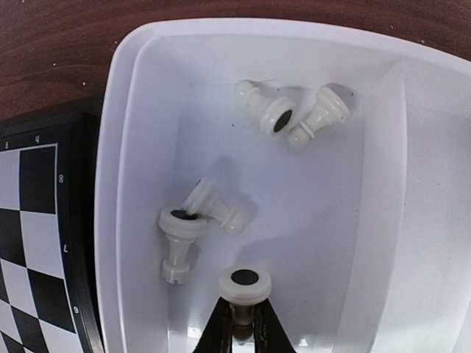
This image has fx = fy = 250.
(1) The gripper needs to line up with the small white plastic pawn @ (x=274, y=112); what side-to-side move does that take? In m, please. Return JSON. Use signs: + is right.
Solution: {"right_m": 0.010}
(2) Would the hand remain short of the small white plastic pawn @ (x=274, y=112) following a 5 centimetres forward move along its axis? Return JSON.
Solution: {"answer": false}
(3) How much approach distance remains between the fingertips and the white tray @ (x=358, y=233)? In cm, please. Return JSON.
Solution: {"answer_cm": 1.1}
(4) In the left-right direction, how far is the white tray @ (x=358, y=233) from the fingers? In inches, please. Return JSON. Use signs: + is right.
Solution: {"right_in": 1.8}
